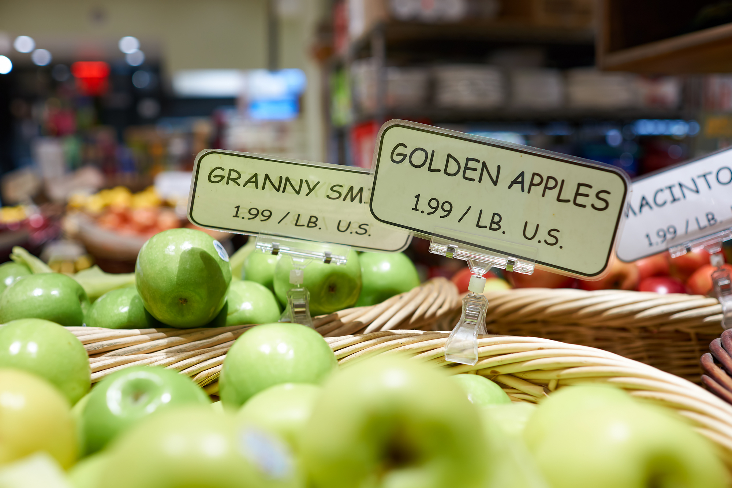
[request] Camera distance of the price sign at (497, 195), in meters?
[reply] ~0.567 m
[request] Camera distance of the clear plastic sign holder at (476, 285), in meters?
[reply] ~0.579 m
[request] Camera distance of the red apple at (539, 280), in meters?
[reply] ~0.814 m
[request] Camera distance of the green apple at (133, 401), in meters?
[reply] ~0.447 m
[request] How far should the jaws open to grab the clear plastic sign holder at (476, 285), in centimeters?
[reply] ~7.4 cm
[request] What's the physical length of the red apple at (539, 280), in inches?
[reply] ~2.8 in
